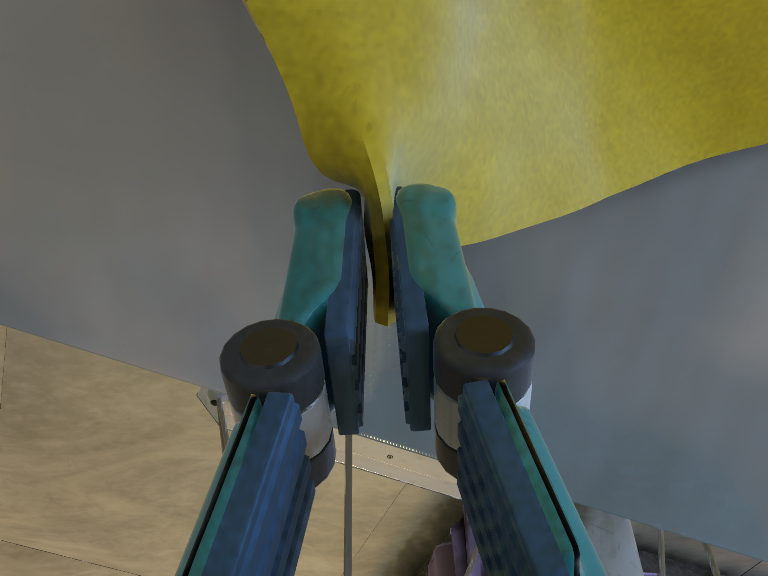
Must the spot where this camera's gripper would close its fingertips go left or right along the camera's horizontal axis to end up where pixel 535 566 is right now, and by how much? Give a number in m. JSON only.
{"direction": "right", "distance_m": 0.017}

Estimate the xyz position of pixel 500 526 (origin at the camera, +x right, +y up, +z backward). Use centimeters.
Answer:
(1.4, -2.8, -8.3)

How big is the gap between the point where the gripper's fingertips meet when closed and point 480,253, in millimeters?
140

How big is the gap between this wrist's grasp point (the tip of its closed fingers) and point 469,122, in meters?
0.048

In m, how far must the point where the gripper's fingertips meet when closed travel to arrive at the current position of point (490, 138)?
0.054

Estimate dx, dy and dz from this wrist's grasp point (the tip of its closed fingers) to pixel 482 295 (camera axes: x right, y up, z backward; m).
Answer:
(0.041, -0.005, -0.146)

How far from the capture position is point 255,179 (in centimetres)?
25.6

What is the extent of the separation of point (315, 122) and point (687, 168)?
6.49 inches

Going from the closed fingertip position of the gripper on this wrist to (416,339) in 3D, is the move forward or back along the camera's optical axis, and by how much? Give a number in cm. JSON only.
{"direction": "back", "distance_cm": 2.9}

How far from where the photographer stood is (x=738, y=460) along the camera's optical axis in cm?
33.5

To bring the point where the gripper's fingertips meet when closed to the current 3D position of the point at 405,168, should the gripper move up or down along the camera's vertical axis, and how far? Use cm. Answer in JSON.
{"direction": "up", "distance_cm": 2.2}

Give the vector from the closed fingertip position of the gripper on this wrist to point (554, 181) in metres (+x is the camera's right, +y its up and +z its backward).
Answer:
(0.049, 0.028, -0.060)

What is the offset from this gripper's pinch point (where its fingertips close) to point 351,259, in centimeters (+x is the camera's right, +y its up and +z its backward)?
(-0.5, 0.3, 1.5)

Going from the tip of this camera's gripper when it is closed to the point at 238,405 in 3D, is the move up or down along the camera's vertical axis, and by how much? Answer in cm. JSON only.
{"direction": "down", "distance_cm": 1.9}

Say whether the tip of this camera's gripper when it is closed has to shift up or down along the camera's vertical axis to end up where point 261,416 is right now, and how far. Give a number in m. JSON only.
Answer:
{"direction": "down", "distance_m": 0.019}

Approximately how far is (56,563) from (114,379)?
66.9 cm

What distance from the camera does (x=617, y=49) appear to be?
0.211m

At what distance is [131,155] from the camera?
25.3 cm

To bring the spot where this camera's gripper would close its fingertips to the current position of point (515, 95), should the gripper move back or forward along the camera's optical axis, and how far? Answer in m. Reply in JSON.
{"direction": "forward", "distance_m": 0.042}

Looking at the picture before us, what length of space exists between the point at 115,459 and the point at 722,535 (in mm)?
1214
